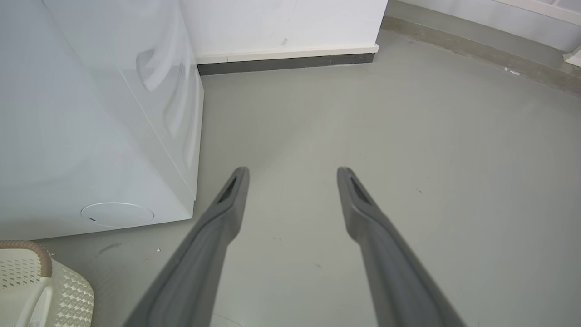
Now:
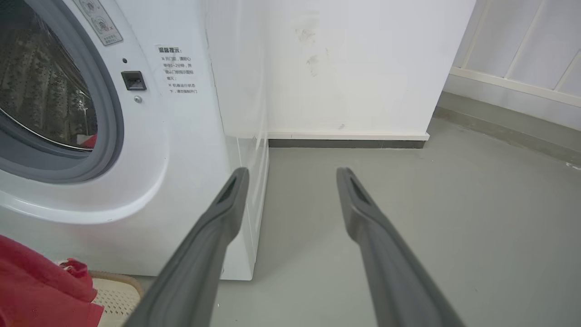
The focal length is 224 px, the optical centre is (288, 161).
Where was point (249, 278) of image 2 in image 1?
[189, 217]
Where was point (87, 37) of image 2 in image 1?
out of view
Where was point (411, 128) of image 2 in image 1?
[359, 40]
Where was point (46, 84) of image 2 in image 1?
out of view
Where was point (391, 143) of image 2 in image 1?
[339, 59]
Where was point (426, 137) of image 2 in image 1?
[376, 48]
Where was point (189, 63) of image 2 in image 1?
out of view
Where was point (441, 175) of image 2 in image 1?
[389, 88]
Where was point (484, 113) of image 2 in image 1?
[434, 21]
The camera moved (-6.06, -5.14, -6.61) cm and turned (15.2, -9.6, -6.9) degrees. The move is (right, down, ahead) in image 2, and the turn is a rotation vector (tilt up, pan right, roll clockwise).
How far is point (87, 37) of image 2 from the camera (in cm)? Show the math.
Same point in image 1: out of view, so can't triangulate
Depth by eye ≈ 23.3 cm
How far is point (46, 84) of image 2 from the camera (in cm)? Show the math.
Same point in image 1: out of view, so can't triangulate
Depth by eye ≈ 52.9 cm
